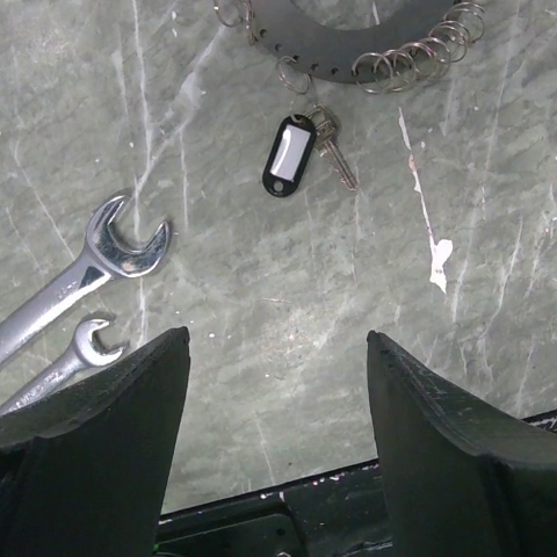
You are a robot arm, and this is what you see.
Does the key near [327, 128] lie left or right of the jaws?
Right, judging by the image.

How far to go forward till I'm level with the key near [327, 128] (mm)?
172 mm in the pointing direction.

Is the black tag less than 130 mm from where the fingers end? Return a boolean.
false

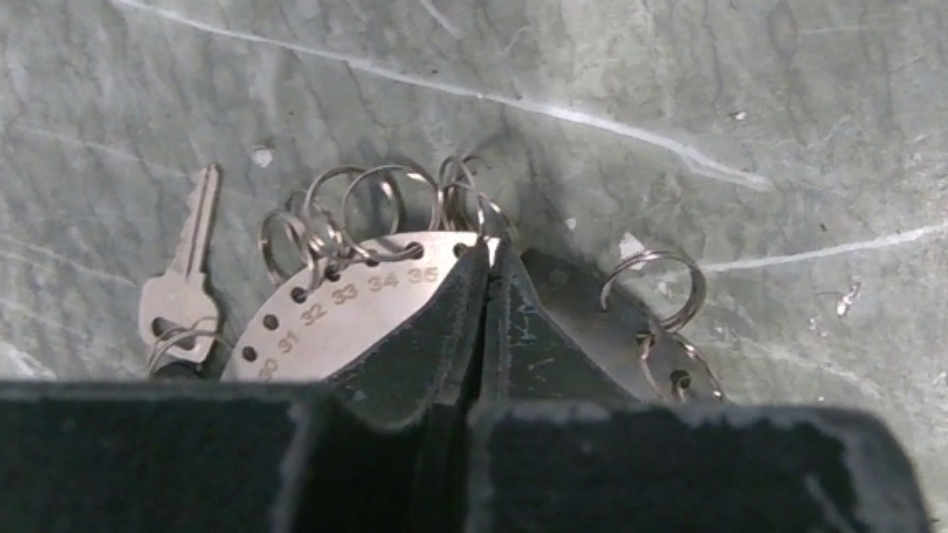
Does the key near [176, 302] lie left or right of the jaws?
Left, judging by the image.

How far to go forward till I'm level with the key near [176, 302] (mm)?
13 mm in the pointing direction.

